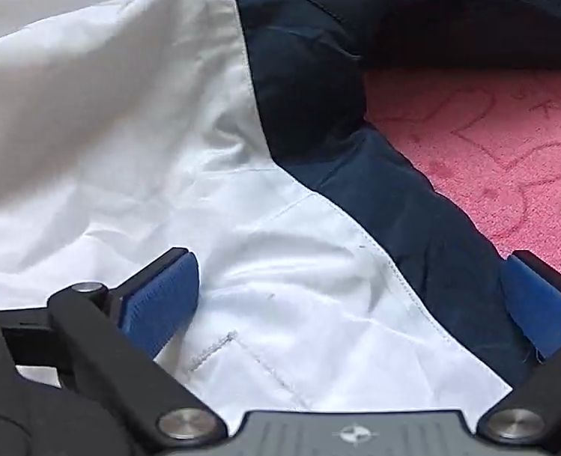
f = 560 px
farther from camera: the point at column 128, row 382 than the point at column 292, row 161? Yes or no?
no
Compare the depth of the point at column 59, row 129 and the point at column 254, row 391. Which is farther?
I'd go with the point at column 59, row 129.
Identify whichever of the point at column 300, row 317 and the point at column 508, row 138 lies farther from the camera.
It would be the point at column 508, row 138.
How far into the scene is the point at column 467, row 230, counting from the camera?
Roughly 16.4 centimetres from the viewpoint.
In the actual world, the point at column 292, row 161 is how far from the point at column 254, row 391?
I get 8.9 centimetres.
